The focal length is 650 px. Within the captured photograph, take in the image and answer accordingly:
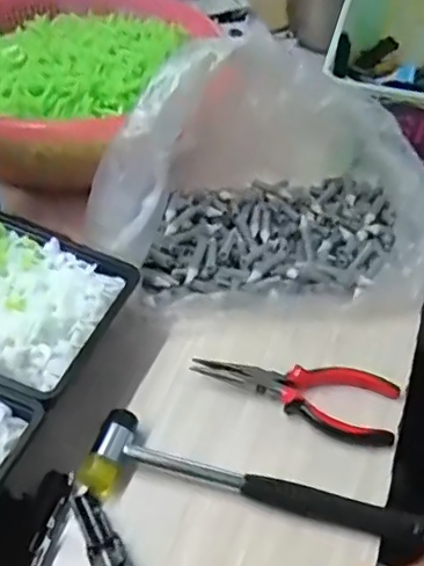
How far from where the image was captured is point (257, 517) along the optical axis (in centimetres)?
41.6

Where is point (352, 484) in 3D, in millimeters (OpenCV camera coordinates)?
(106, 152, 468)

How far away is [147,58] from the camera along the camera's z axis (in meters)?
0.721

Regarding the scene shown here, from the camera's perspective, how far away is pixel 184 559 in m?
0.395

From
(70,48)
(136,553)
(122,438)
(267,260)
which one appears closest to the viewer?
(136,553)

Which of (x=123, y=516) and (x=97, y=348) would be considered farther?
(x=97, y=348)

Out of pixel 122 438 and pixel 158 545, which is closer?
pixel 158 545

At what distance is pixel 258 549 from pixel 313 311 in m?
0.223

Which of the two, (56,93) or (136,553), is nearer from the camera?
(136,553)

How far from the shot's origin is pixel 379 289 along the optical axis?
0.567 m

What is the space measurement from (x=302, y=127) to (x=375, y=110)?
0.070m

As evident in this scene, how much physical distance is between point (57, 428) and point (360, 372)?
0.798 feet

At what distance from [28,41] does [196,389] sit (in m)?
0.432

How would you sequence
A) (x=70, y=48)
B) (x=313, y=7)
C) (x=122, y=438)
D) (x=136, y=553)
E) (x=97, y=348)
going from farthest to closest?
(x=313, y=7) > (x=70, y=48) > (x=97, y=348) > (x=122, y=438) > (x=136, y=553)

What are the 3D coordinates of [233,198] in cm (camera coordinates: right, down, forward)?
(2.3, -8.3, 66.4)

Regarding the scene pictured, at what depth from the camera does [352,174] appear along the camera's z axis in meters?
0.709

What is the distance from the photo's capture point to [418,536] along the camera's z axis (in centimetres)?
40.4

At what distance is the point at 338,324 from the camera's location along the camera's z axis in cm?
55.4

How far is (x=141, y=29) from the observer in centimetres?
75.5

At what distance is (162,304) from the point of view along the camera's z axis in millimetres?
563

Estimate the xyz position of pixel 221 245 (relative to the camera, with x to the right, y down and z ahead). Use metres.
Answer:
(0.010, -0.034, 0.612)

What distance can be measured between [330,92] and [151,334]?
10.53 inches

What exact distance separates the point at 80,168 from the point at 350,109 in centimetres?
26.7
